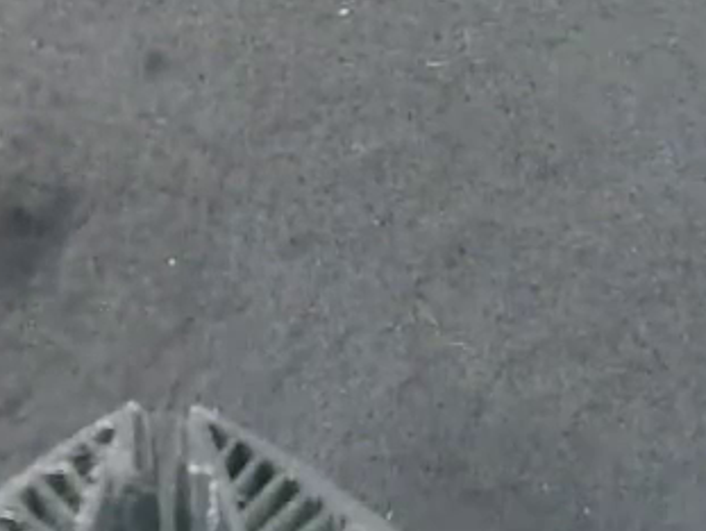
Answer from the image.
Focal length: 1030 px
[request] Need depth of point (x=661, y=150) from the camera.
A. 33.5 centimetres
B. 21.2 centimetres
[reply] B
[request] Depth reading at point (x=166, y=144)?
A. 38.1 centimetres
B. 20.4 centimetres
[reply] B
[request] Could you estimate how far point (x=234, y=361) is from the camera?
A. 18.4 centimetres
B. 4.9 centimetres
C. 35.6 centimetres
D. 9.5 centimetres
[reply] A
